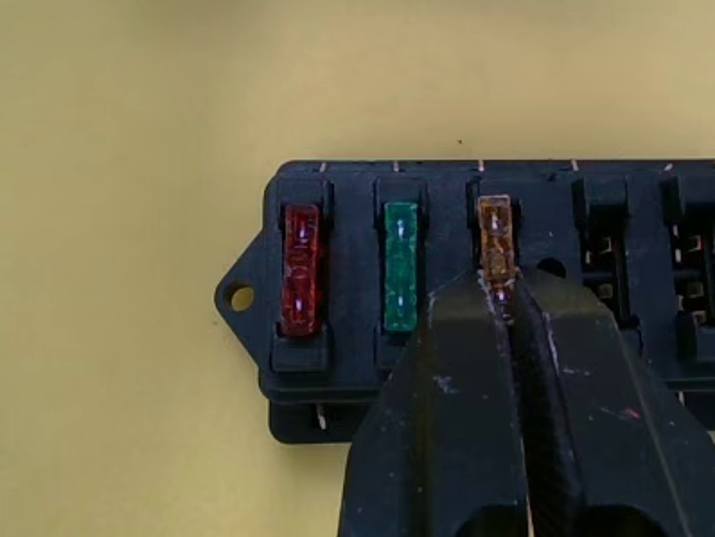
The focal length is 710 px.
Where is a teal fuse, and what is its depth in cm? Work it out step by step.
Location: (399, 216)
Edges: (400, 203), (400, 331)
Span in the image = 331 - 203 = 128 px
True span ~ 2.0 cm
Distance from the camera = focal length * true span / span in the image = 710 * 2.0 / 128 = 11.1 cm
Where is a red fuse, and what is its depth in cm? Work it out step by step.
Location: (300, 220)
Edges: (300, 205), (300, 334)
Span in the image = 334 - 205 = 129 px
True span ~ 2.0 cm
Distance from the camera = focal length * true span / span in the image = 710 * 2.0 / 129 = 11.0 cm
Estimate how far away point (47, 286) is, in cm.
13.1
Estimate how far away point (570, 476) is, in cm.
6.1
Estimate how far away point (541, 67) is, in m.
0.156
